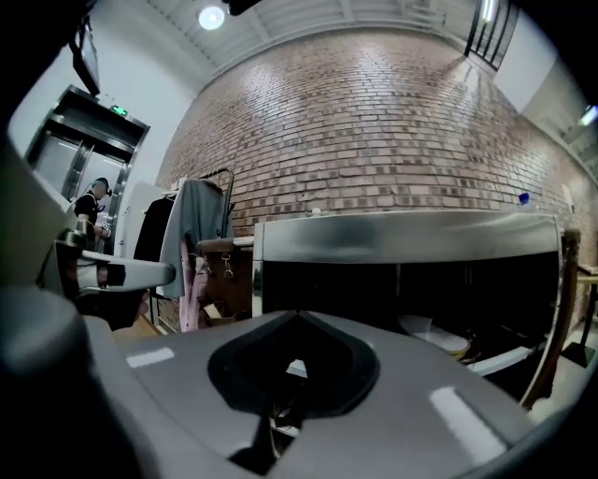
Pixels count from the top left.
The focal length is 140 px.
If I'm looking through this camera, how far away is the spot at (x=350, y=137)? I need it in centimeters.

That's 72.4cm.

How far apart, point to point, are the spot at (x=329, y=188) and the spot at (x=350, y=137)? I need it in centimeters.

Best guess: 38.1cm.

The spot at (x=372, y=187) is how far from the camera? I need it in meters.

Approximately 0.655m.

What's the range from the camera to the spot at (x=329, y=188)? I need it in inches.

28.7in or so.

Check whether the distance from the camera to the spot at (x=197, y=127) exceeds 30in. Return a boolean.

True

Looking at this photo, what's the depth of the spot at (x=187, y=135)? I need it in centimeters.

Roughly 157.5cm from the viewpoint.

